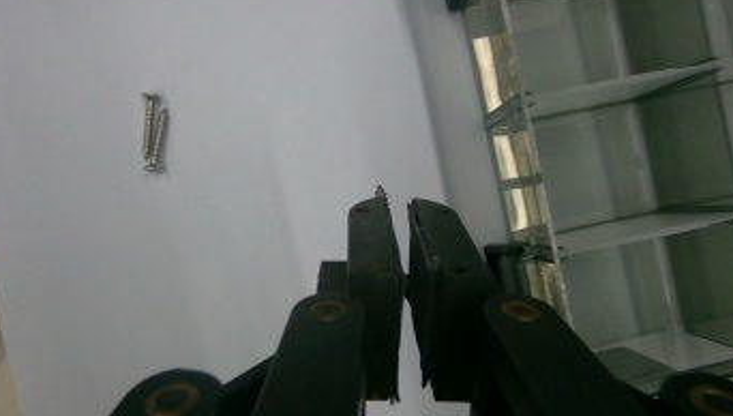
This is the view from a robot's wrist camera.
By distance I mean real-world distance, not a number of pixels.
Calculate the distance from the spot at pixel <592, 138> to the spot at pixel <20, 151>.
8.7 inches

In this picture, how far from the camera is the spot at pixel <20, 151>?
6.7 inches

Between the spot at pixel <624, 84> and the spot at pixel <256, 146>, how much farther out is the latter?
1.1 inches

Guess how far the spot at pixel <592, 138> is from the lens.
7.3 inches

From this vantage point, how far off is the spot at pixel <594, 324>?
7.3 inches

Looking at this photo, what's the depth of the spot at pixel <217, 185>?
6.9 inches

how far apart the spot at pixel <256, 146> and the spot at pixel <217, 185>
0.8 inches

